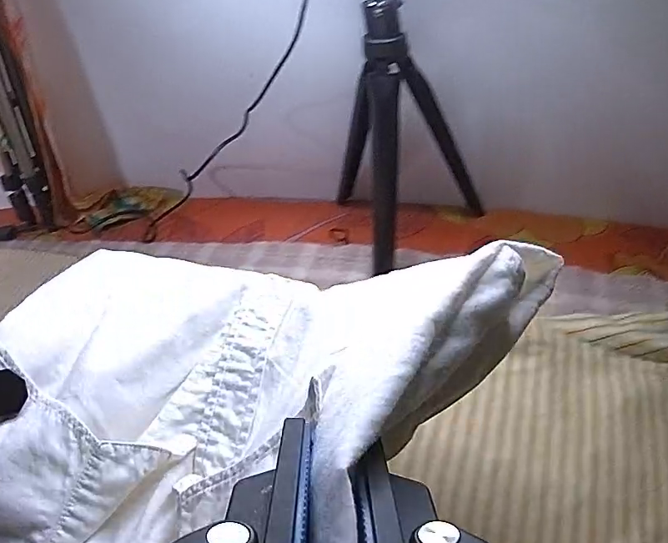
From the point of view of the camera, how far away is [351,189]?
464 millimetres

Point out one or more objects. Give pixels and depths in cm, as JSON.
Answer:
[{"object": "bed", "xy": [652, 445], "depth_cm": 23.4}]

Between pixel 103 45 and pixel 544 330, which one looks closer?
pixel 544 330

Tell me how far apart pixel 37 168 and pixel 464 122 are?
1.492 feet

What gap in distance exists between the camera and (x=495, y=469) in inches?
9.39

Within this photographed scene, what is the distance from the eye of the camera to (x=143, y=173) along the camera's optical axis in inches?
21.72

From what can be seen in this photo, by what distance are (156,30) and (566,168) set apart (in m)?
0.403

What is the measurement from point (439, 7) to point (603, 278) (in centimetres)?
26.1

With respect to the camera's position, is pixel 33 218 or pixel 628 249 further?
pixel 33 218

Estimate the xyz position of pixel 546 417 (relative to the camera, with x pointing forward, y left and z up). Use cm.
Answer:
(25.6, -11.7, -7.8)

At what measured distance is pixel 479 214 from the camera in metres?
0.445

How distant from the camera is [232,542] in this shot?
2.71 inches

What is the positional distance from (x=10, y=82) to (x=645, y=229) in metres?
0.649

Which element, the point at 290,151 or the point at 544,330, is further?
the point at 290,151

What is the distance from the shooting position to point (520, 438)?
249 mm

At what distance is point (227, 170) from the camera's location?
0.519m

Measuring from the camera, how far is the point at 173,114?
498mm

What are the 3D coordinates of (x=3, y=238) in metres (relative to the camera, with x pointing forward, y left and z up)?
(0.538, 0.404, 0.046)
